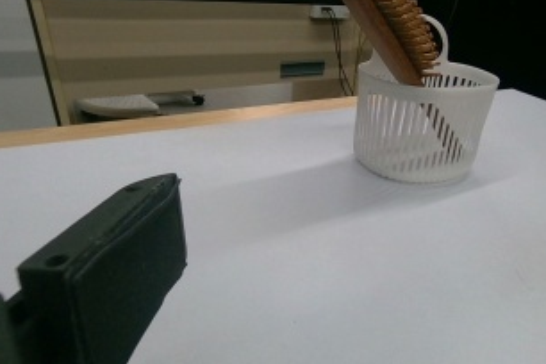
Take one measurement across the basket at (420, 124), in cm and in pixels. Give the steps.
Actual size ≈ 11.9 cm
Edge pixels: (360, 82), (484, 121)
Apparent size = √((484 − 360)² + (121 − 82)²) = 130 px
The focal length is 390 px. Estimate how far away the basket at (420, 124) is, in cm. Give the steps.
Depth = focal length × actual size ÷ apparent size = 390 × 11.9 ÷ 130 = 35.7 cm
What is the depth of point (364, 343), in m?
0.20
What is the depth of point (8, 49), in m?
1.10
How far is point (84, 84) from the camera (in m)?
1.27
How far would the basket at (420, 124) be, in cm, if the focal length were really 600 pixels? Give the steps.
Depth = focal length × actual size ÷ apparent size = 600 × 11.9 ÷ 130 = 54.9 cm
